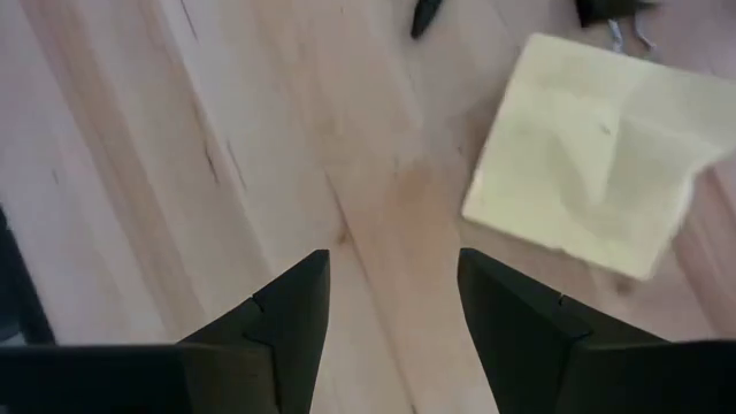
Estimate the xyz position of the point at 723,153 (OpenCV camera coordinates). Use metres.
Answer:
(0.123, -0.018, 0.127)

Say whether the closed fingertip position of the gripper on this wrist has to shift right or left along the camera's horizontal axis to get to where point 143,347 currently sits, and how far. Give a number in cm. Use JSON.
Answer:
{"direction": "left", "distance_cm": 3.2}

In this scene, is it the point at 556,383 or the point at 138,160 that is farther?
the point at 138,160

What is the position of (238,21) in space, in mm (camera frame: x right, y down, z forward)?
(-62, -90, 180)

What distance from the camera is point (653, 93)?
0.132 meters

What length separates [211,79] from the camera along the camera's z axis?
0.186m

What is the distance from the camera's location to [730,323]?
0.150 m

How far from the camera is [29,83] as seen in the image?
21.0 cm

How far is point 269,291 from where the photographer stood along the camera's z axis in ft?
0.253

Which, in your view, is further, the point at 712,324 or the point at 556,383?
the point at 712,324

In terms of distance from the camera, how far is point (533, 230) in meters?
0.156

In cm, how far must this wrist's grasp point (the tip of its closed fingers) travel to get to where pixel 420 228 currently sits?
6.4

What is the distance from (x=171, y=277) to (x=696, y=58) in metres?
0.260

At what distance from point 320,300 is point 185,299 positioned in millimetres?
143

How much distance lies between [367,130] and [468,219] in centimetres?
6.1

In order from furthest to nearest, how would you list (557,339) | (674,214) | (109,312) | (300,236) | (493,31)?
(109,312)
(300,236)
(493,31)
(674,214)
(557,339)

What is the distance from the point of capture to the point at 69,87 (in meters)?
0.204

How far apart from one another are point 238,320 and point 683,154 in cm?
15.6

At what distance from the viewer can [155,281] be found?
20.3 cm

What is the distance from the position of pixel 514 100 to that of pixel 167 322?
0.678 ft

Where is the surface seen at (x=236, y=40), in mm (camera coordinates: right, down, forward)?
(-63, -81, 181)

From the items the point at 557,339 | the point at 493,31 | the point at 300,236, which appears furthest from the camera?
the point at 300,236

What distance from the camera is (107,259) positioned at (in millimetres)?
209

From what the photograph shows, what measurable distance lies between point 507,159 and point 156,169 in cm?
17.5

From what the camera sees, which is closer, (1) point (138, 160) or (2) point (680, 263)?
(2) point (680, 263)

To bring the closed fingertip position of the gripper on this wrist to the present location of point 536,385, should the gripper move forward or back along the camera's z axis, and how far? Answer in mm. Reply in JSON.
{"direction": "back", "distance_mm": 42}

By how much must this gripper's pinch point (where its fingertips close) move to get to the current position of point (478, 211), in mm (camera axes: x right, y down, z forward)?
(39, -17, 55)
